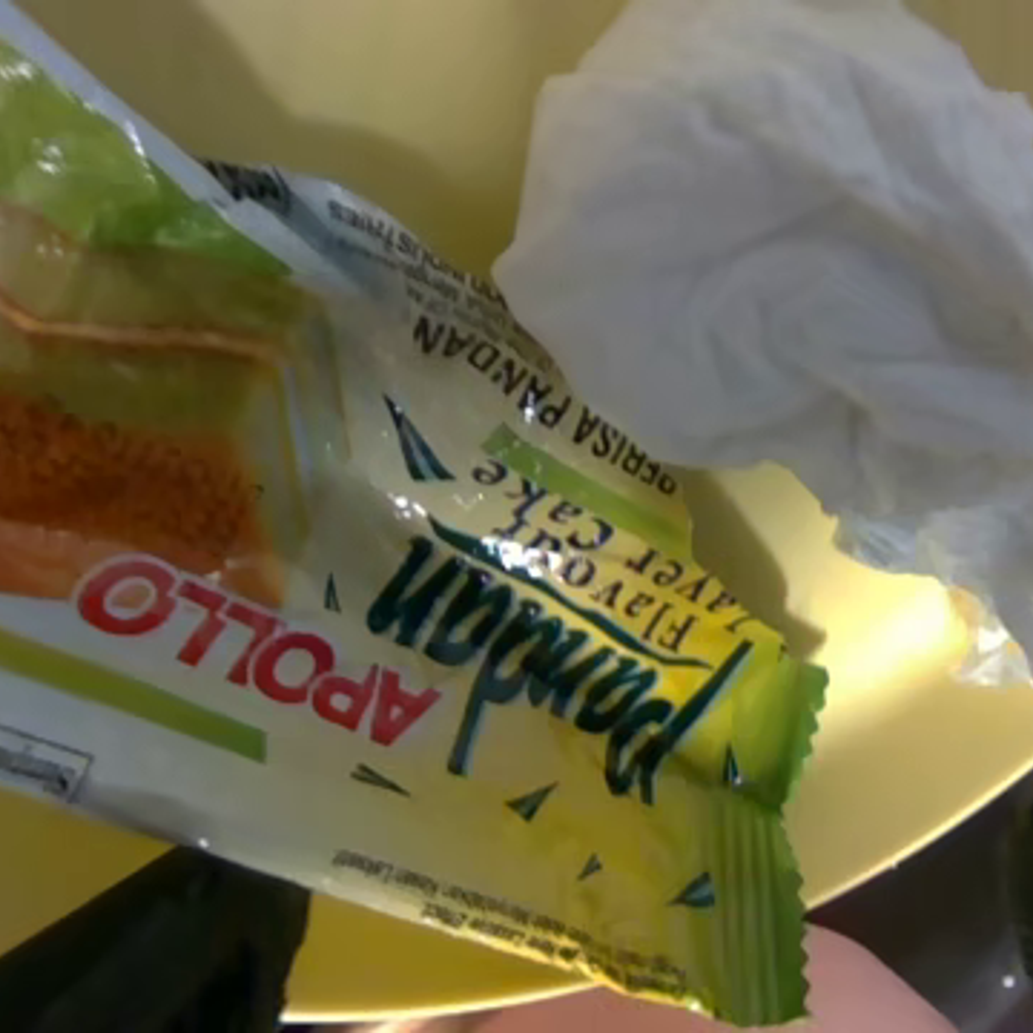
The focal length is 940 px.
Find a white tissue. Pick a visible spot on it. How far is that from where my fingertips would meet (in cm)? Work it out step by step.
Where the fingertips would meet: at (638, 848), depth ≈ 9.5 cm
White tissue: at (816, 274), depth ≈ 7.2 cm
Forward = object depth - fingertip depth = 7.2 - 9.5 = -2.3 cm
Right of the fingertips ≈ 1.4 cm
Down from the fingertips ≈ -5.3 cm
Straight-line distance = √(forward² + right² + down²) = √((-2.3)² + 1.4² + (-5.3)²) = 5.9 cm
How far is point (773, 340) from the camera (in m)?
0.074
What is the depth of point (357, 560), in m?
0.080
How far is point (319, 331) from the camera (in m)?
0.076
